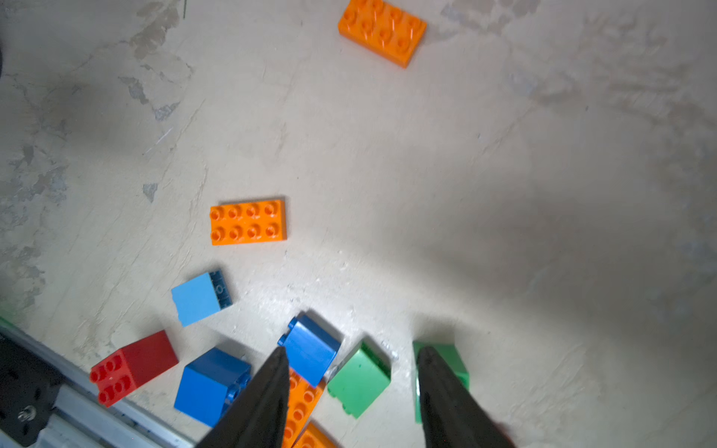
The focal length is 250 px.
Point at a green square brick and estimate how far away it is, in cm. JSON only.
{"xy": [362, 378], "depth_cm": 18.5}
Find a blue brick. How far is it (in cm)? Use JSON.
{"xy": [217, 375], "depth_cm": 19.3}
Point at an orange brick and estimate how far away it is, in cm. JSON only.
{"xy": [247, 223], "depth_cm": 21.1}
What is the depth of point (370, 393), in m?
0.18
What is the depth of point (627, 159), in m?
0.18
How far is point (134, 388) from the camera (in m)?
0.19
